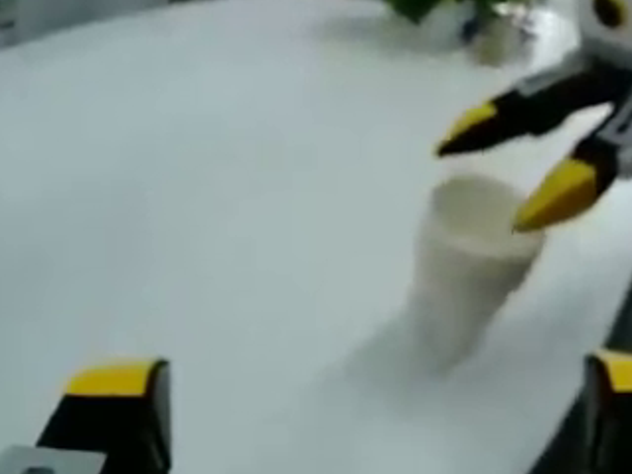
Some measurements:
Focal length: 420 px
What's the grasp width for the white paper cup? Answer in cm. Leave out the unit. 5.9
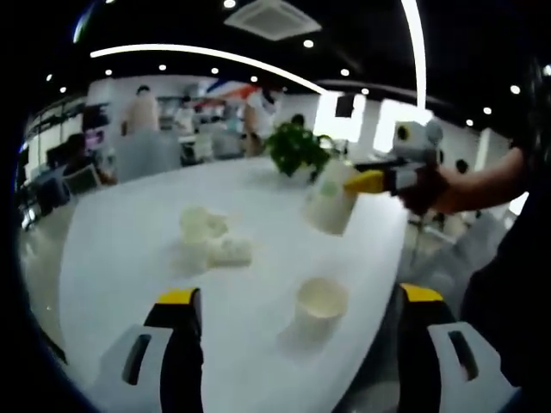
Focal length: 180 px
What's the grasp width for the paper cup at <330, 206>? Answer in cm. Leave out the unit. 5.7
